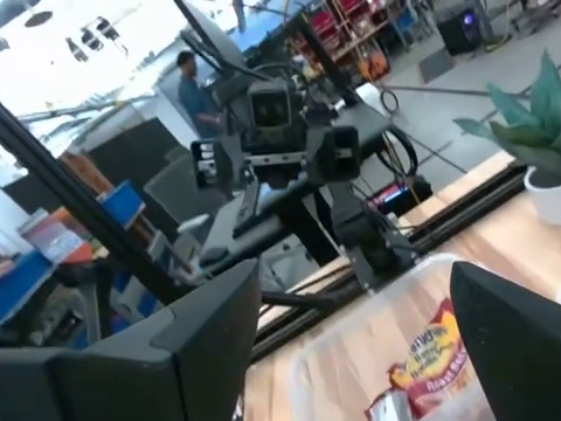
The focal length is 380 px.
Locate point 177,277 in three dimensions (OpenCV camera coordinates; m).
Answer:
(-0.197, 0.130, 0.758)

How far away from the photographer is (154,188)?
3.462m

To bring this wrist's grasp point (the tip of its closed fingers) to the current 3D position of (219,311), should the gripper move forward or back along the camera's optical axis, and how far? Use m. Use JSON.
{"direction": "back", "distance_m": 0.033}

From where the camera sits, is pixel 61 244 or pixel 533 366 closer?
pixel 533 366

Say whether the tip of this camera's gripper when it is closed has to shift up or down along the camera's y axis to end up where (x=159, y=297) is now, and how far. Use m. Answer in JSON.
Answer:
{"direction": "down", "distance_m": 0.145}

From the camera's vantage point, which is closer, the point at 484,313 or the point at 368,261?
the point at 484,313

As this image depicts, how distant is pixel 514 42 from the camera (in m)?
4.160

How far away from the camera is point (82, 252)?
272.5 cm

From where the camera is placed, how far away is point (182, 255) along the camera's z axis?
3817 millimetres

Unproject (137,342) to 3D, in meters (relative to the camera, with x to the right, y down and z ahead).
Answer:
(-0.023, 0.021, 0.064)

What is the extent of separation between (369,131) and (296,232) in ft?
1.329

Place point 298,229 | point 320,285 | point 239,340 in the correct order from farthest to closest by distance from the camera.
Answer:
point 298,229
point 320,285
point 239,340

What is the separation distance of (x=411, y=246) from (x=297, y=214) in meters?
0.529

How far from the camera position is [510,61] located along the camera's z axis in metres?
3.773

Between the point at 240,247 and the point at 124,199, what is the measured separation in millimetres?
2401

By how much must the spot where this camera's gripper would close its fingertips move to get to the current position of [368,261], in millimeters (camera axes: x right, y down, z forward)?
(159, 85, 654)

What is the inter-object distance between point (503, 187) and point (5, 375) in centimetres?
82.8

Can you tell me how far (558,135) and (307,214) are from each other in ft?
2.581

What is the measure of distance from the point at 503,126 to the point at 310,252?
82.6cm

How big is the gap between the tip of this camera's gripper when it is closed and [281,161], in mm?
336

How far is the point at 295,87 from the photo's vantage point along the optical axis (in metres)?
0.453

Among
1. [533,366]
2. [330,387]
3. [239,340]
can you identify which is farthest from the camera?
[330,387]

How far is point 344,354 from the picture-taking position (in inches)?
26.06

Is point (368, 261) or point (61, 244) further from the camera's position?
point (61, 244)

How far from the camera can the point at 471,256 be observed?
650mm

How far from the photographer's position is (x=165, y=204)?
10.763 feet

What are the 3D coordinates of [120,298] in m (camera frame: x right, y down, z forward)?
(-1.104, 0.618, 2.771)
